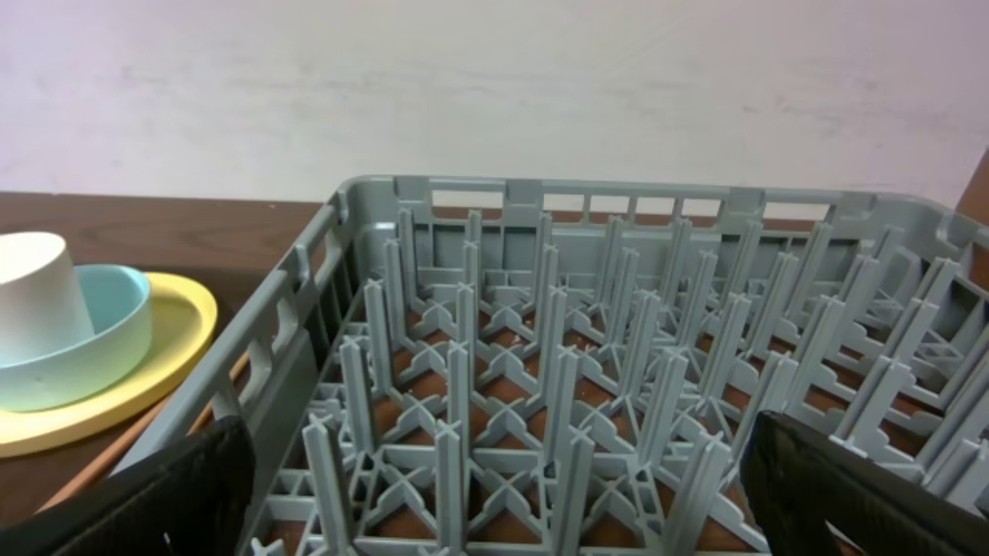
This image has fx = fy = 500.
Q1. How far off is the round yellow plate seen at (36, 431) from whoever took this picture? Roughly is fine.
A1. 0.29 m

Q2. What lateral offset separates the round yellow plate seen at (36, 431) from the gripper's fingertips? Roughly is fine.
A2. 0.26 m left

